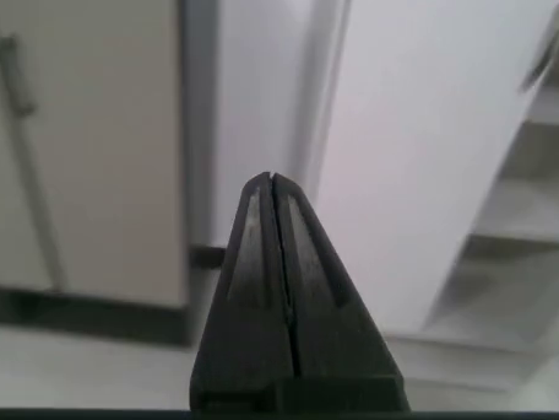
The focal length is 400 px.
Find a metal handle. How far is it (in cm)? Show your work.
Position in the image: (17, 90)
Opposite edges: (4, 36), (25, 116)
Size in the image = sqrt((25 - 4)^2 + (116 - 36)^2) = 83 px
Physical size ≈ 9.9 cm
Distance = focal length * physical size / size in the image = 400 * 9.9 / 83 = 47.7 cm
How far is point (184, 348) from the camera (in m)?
0.816
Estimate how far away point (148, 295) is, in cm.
74.8
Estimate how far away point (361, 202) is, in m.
0.576
